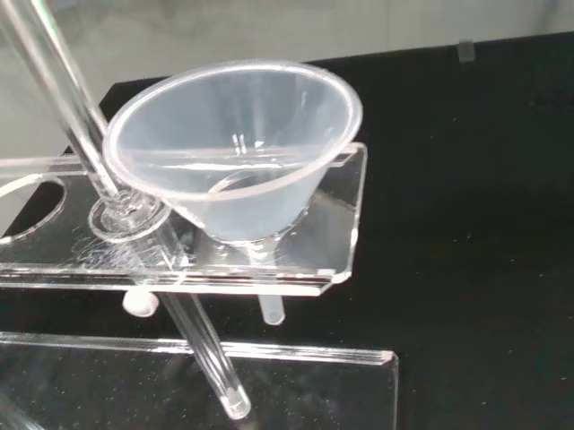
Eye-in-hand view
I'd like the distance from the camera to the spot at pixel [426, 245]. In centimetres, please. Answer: Approximately 43.0 centimetres.
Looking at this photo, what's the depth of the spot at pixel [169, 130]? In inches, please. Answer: Approximately 8.4 inches.
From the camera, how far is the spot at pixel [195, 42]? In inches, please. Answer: Approximately 43.1 inches.
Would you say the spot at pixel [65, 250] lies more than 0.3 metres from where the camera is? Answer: No.
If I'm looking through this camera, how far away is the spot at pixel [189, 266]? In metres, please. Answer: Approximately 0.202 metres.
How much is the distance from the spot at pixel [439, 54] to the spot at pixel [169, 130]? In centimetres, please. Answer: Approximately 50.1 centimetres.
